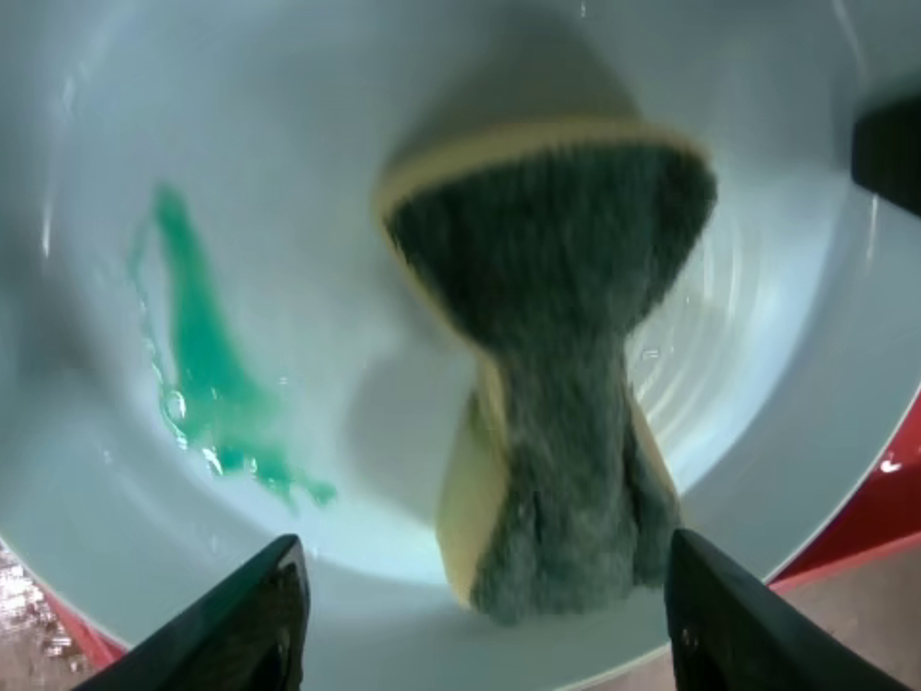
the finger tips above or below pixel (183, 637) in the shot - Above
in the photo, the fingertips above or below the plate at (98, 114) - Below
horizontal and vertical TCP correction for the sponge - 0.8 centimeters to the right; 5.0 centimeters up
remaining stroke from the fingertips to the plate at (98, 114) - 2.9 centimeters
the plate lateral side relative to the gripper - Left
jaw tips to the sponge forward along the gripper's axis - 1.7 centimeters
